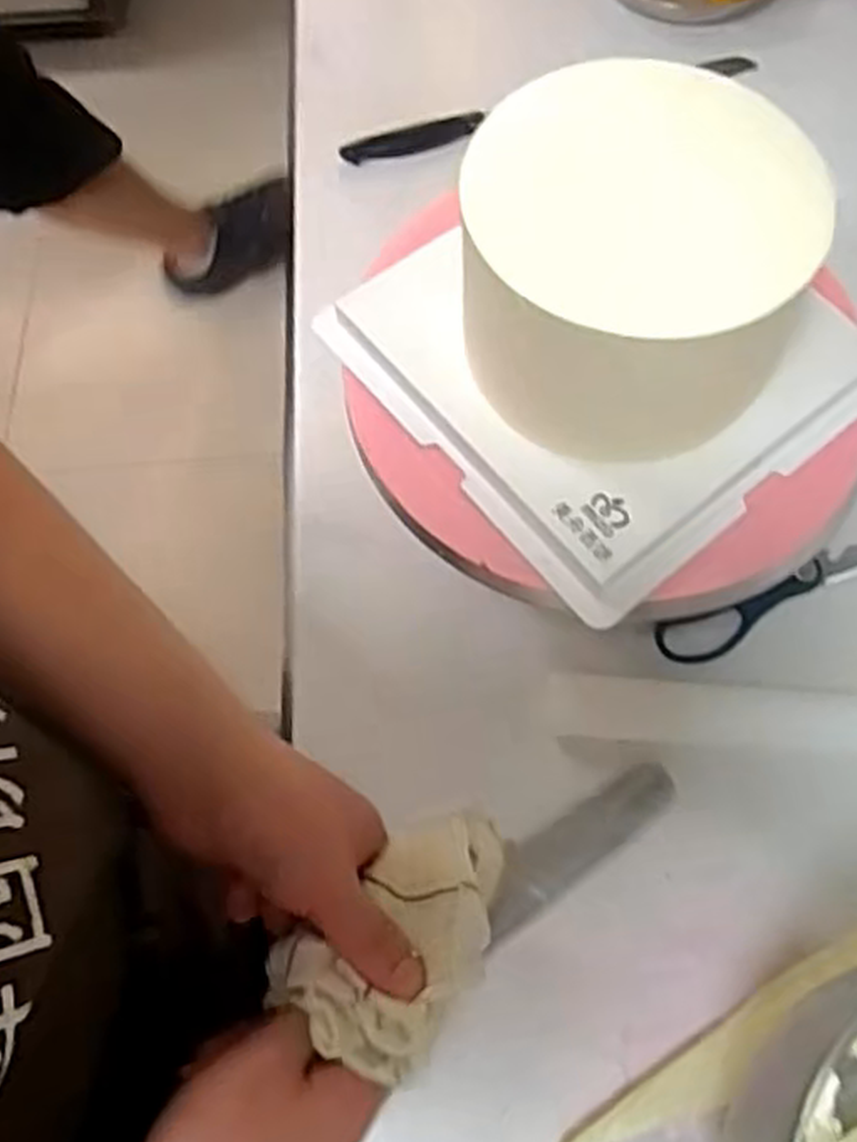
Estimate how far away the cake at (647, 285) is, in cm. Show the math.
Edges: (647, 58), (647, 460)
Real span ≈ 19.6 cm
Span in pixels = 460 - 58 = 402 px
Focal length ≈ 970 px
Depth = focal length * real span / span in pixels = 970 * 19.6 / 402 = 47.3 cm
